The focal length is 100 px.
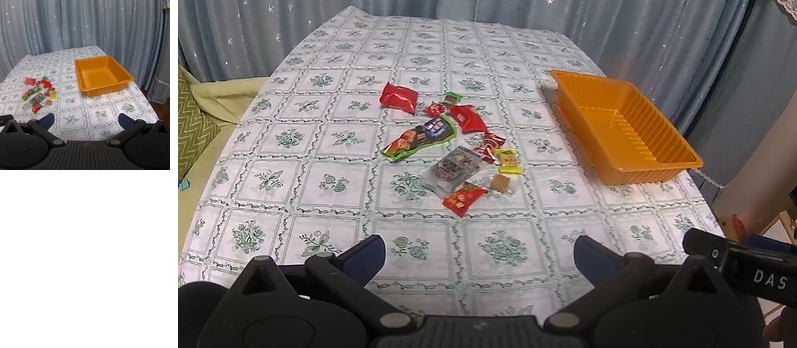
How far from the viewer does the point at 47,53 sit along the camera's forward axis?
917 millimetres

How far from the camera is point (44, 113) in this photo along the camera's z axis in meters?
0.336

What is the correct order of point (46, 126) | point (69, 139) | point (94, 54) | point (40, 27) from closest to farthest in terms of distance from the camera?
point (46, 126)
point (69, 139)
point (94, 54)
point (40, 27)

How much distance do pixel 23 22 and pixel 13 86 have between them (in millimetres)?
702

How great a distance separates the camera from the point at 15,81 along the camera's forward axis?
0.551 metres

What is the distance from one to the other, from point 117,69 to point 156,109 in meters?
1.216

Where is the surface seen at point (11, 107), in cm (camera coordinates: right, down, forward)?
(-35.9, 10.3, 36.5)

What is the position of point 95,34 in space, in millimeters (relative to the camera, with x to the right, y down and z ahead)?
(104, -519, 910)

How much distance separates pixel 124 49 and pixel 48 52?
830 mm

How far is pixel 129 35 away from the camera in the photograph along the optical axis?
983 millimetres

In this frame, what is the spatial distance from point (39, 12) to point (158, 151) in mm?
1154

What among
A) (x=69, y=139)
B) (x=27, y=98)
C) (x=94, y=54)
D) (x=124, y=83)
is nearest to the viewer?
(x=69, y=139)

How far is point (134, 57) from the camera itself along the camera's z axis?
1215mm

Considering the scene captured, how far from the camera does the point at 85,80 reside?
1.578 ft

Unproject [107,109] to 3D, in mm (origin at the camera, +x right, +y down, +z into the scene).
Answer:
(79, 86, 329)

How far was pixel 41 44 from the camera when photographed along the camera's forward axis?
3.011 ft

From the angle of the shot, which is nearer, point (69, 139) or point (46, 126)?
point (46, 126)

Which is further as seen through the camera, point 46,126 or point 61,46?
point 61,46

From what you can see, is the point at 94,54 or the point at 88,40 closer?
the point at 94,54

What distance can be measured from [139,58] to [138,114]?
3.837ft

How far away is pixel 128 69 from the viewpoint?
1339 millimetres

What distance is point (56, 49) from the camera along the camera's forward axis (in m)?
0.935

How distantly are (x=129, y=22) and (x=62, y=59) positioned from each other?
34.34 inches
